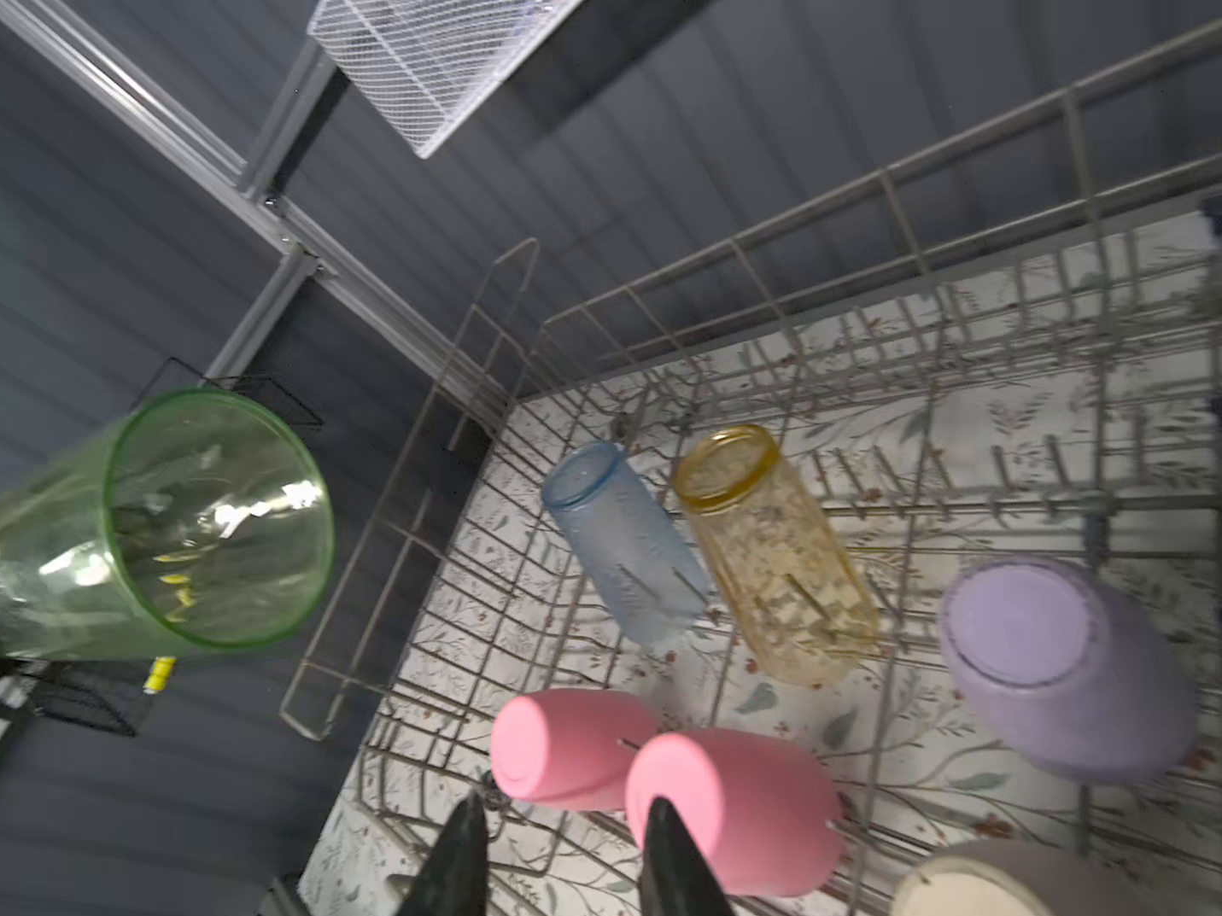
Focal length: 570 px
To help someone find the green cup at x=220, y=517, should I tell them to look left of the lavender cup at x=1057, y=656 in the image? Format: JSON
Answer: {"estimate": "yes"}
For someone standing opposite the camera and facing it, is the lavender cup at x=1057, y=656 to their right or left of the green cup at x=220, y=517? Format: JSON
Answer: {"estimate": "left"}
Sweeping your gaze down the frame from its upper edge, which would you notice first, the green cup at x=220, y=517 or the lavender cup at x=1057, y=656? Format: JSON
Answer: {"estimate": "the green cup"}
